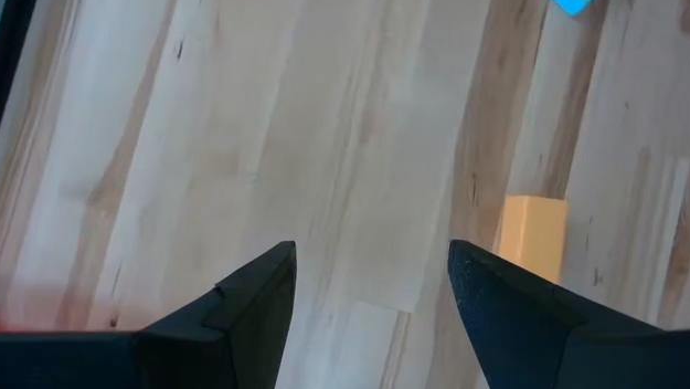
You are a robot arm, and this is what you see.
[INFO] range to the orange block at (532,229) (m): 0.230
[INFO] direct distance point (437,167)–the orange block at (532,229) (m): 0.074
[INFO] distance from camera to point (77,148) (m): 0.246
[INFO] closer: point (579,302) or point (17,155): point (579,302)
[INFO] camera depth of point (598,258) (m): 0.260
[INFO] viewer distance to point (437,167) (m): 0.257
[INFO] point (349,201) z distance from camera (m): 0.254
